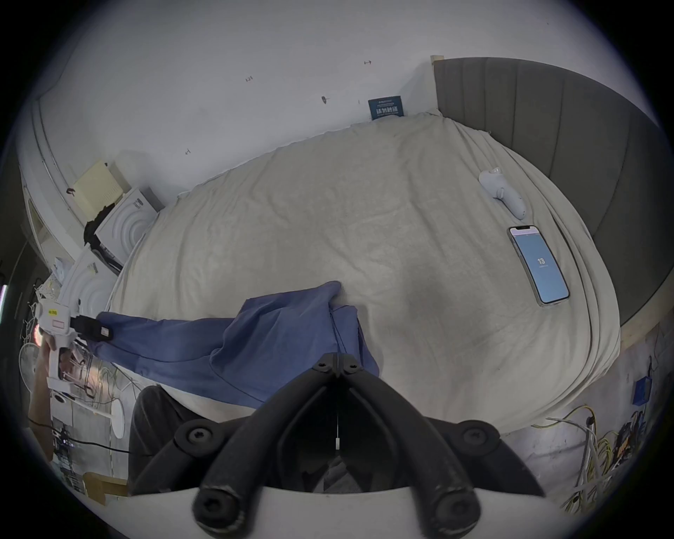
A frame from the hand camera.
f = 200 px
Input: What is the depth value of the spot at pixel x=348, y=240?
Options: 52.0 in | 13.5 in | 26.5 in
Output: 13.5 in
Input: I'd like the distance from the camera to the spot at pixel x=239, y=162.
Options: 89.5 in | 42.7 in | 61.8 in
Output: 42.7 in
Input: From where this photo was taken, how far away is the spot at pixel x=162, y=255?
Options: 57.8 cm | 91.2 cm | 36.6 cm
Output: 57.8 cm
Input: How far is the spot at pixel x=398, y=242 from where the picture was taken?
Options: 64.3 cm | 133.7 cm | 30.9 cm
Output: 30.9 cm
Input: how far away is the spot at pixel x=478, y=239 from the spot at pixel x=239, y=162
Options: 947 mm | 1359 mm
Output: 1359 mm
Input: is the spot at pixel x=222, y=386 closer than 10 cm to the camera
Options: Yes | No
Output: No
